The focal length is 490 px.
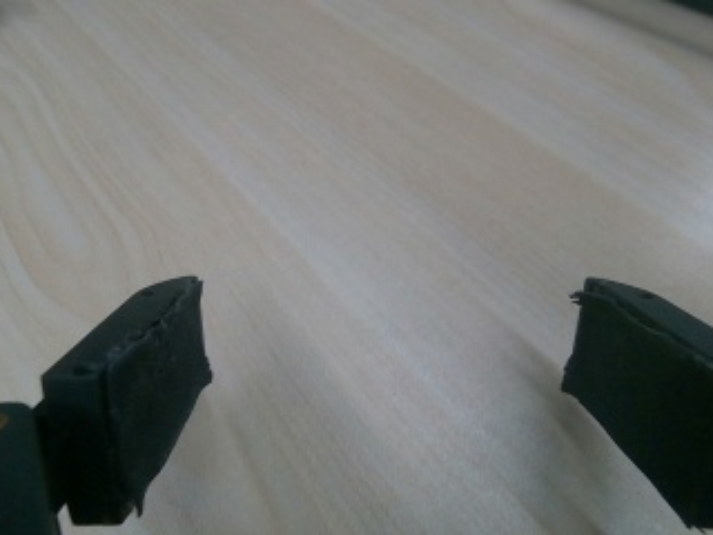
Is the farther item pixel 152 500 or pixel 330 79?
pixel 330 79

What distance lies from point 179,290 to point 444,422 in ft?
0.210

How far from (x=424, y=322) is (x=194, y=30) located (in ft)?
0.533

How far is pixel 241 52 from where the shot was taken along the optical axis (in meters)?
0.189

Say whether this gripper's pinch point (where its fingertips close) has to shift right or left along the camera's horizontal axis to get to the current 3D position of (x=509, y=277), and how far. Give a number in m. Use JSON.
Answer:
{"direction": "right", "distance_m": 0.034}

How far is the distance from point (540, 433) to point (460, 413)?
0.69 inches

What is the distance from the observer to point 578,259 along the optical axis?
5.12 inches

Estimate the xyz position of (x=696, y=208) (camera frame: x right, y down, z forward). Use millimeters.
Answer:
(95, -17, 138)

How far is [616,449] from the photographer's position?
104 mm

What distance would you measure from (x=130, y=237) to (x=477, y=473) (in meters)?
0.112

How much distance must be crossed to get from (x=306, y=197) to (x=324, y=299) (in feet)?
0.117

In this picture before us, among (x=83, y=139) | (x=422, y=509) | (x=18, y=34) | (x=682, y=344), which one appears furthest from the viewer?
(x=18, y=34)

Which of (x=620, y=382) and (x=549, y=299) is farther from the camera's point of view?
(x=549, y=299)

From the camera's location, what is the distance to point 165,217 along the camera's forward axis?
0.143m

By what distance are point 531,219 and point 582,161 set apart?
2.9cm

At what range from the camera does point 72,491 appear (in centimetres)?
6.4

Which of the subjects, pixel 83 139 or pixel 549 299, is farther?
pixel 83 139

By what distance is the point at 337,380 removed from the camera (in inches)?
4.51

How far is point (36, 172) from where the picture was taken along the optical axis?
0.511 ft

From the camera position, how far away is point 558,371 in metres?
0.114

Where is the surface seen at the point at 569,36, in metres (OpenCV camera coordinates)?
(0.080, -0.086, 0.183)

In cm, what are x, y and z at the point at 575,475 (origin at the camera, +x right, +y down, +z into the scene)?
(4.6, 4.4, 10.2)

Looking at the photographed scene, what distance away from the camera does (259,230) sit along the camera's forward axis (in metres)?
0.139

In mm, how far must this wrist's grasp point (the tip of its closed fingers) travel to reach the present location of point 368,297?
14

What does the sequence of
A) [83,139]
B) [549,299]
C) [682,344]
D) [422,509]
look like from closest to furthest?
[682,344], [422,509], [549,299], [83,139]

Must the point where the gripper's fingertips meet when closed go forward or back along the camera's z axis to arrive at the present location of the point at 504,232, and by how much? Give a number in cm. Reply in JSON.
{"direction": "forward", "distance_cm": 2.3}

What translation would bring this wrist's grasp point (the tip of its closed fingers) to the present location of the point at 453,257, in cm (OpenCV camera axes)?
(2.1, -1.1, 1.9)
